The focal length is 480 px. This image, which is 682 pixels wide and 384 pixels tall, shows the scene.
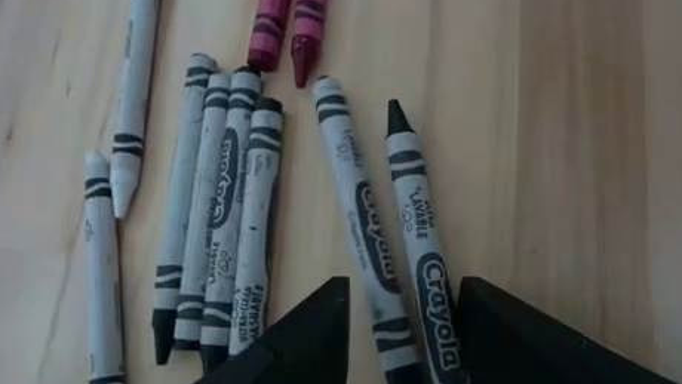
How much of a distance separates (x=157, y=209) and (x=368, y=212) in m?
0.069

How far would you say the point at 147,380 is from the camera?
5.29 inches

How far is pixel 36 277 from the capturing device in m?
0.161

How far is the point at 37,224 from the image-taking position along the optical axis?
0.167 metres

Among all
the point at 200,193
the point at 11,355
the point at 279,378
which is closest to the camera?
the point at 279,378

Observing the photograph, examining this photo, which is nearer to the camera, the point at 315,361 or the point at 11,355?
the point at 315,361

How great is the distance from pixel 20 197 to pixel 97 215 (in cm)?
4.6

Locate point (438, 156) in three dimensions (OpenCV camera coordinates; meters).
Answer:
(0.024, -0.009, 0.119)

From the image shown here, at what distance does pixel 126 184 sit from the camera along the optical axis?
0.149m

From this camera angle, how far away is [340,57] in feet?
0.452

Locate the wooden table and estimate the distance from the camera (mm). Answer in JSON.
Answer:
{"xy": [635, 168], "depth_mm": 101}

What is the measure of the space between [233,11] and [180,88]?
30 mm

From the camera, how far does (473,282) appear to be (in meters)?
0.100

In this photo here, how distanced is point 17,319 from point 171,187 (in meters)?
0.073

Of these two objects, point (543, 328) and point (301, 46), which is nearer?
point (543, 328)

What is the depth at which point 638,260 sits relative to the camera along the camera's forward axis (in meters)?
0.096

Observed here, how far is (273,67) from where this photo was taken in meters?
0.145

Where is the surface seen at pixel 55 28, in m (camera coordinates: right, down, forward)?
(-0.108, -0.062, 0.191)
